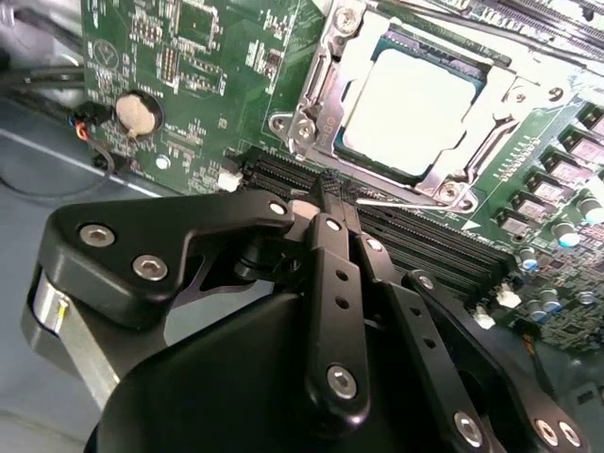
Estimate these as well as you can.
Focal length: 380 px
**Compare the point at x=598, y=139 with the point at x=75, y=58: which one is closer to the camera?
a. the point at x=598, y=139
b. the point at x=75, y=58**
a

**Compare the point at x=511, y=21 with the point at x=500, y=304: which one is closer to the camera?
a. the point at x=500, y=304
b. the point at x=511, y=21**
b

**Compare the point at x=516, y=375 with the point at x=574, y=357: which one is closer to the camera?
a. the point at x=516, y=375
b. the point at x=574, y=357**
a

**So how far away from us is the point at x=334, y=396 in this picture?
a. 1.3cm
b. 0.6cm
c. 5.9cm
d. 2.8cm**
c

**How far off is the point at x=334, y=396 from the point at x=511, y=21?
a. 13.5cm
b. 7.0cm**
a

